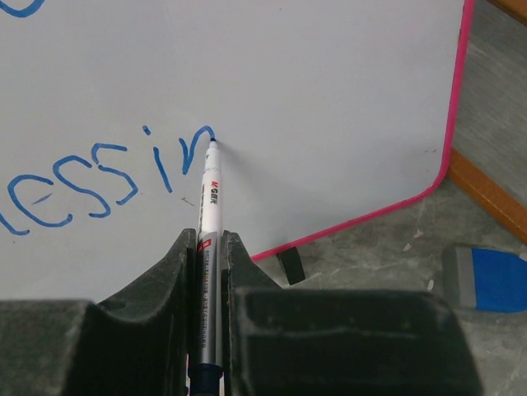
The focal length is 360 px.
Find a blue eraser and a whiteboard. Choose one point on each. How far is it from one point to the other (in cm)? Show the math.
Blue eraser: at (489, 280), depth ≈ 24.6 cm
Whiteboard: at (50, 99), depth ≈ 16.3 cm
Gap across the image ≈ 28.2 cm
Depth gap = 24.6 − 16.3 = 8.3 cm
Total distance = √(gap across the image² + depth gap²) = √(28.2² + 8.3²) = 29.4 cm
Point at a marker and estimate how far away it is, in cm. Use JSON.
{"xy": [205, 370], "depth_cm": 9.0}
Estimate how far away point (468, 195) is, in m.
0.288
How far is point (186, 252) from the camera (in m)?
0.118
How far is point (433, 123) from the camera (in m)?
0.196
